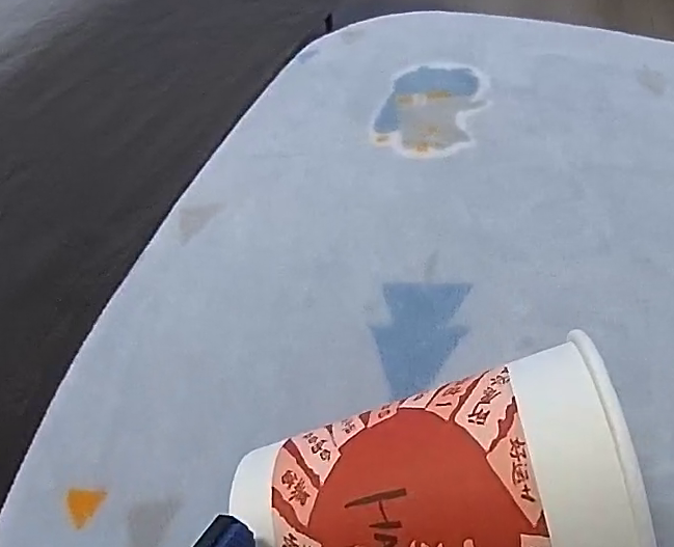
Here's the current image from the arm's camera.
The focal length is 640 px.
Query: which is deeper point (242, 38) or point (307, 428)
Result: Point (242, 38).
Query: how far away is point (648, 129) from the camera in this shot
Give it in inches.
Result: 11.0 in.
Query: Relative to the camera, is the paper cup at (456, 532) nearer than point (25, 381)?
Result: Yes.
